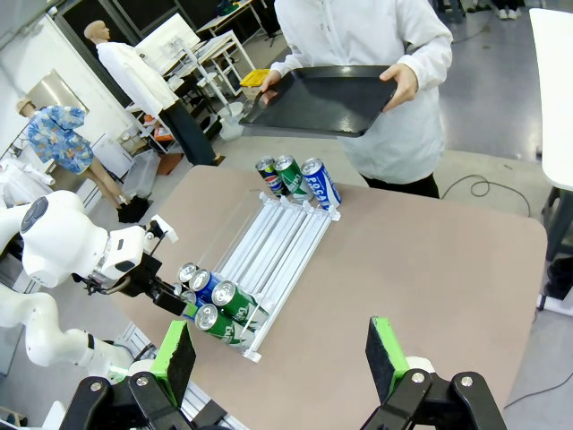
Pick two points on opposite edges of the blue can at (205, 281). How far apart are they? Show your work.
Actual size ≈ 5.7 cm
Edge pixels: (197, 297), (210, 272)
Apparent size = √((210 − 197)² + (297 − 272)²) = 28 px
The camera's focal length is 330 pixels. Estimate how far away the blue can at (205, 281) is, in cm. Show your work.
Depth = focal length × actual size ÷ apparent size = 330 × 5.7 ÷ 28 = 67.2 cm
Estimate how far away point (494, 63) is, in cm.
213.9
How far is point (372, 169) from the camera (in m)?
0.910
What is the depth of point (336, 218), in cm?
74.2
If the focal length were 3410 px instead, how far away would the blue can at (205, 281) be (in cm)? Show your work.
Depth = focal length × actual size ÷ apparent size = 3410 × 5.7 ÷ 28 = 694.2 cm
